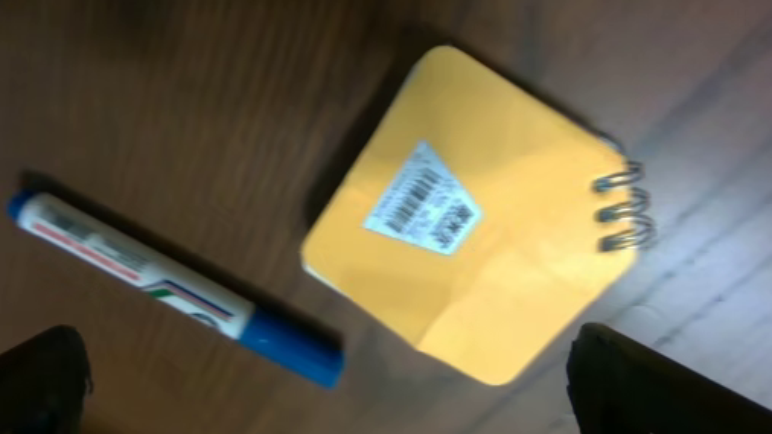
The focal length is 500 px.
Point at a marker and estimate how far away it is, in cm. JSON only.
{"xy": [46, 217], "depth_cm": 18.1}
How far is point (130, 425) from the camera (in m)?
0.232
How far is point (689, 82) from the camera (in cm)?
13.2
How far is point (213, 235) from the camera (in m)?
0.184
